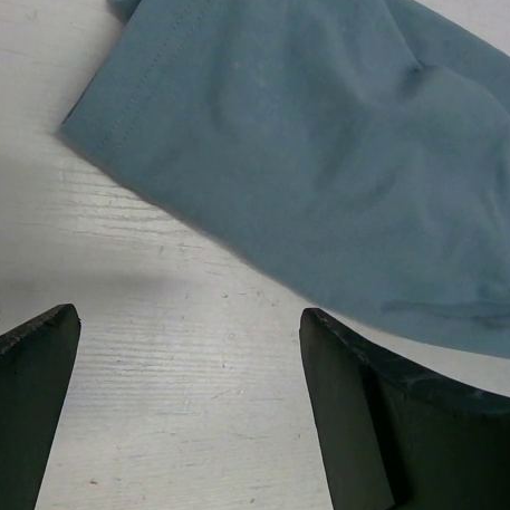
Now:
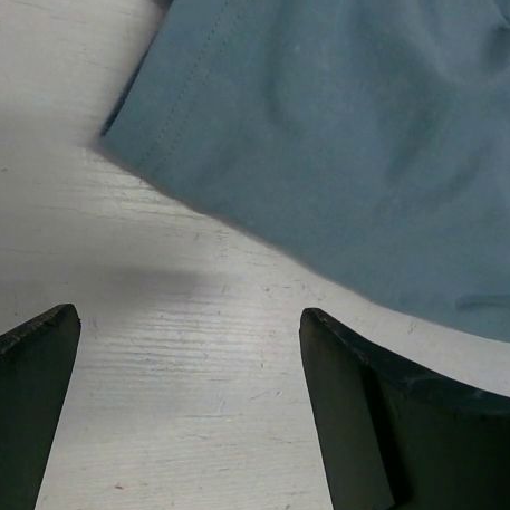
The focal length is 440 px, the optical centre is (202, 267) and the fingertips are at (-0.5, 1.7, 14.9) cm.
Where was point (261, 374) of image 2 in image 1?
[223, 374]
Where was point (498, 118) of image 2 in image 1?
[410, 141]
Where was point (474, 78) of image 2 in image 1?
[389, 105]
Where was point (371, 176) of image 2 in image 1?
[301, 181]
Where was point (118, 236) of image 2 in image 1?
[91, 247]
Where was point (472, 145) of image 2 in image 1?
[389, 162]
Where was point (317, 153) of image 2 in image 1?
[253, 156]
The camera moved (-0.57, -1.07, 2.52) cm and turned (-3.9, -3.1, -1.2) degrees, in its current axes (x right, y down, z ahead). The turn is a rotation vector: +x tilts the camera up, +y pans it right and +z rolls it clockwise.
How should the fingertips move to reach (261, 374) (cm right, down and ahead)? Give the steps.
In image 1: (223, 374)
Lens distortion: small
Corrected for the turn = (223, 374) rotated by (3.9, 3.1, 1.2) degrees = (245, 344)
Disparity in y = 344 - 374 = -30 px
Pixels from centre = 344 - 267 = 77 px
Depth = (focal length * move down - pixels from centre * move ahead) / disparity = (440 * (-1.07) - 77 * 2.52) / (-30) = (-470.8 - 194.04) / (-30) = -664.84 / (-30) = 22.2 cm
Right of the camera = (x - centre x) * depth / focal length = (261 - 202) * 22.2 / 440 = 3.0 cm
Down from the camera = (y - centre y) * depth / focal length = (374 - 267) * 22.2 / 440 = 5.4 cm
From the fingertips = (right, down, depth) - fingertips = (3.0, 5.4, 22.2) - (-0.5, 1.7, 14.9) = (3.5, 3.7, 7.3) cm
Between the fingers? no
